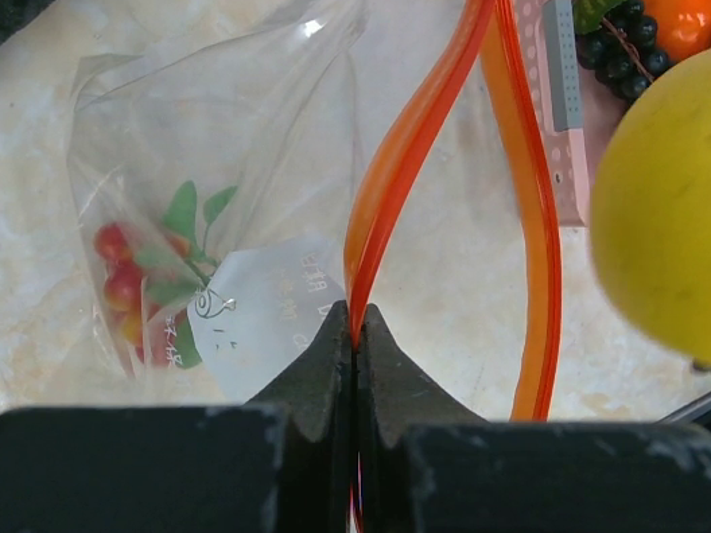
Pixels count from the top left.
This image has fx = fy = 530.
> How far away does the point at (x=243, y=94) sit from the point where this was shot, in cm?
33.6 centimeters
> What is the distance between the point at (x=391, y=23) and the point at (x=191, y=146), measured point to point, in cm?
16.4 centimeters
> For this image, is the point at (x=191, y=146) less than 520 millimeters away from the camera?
yes
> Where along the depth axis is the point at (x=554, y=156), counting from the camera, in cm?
33.5 centimeters
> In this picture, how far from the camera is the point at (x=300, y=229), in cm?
34.9 centimeters
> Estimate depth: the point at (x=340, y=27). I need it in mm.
353 millimeters
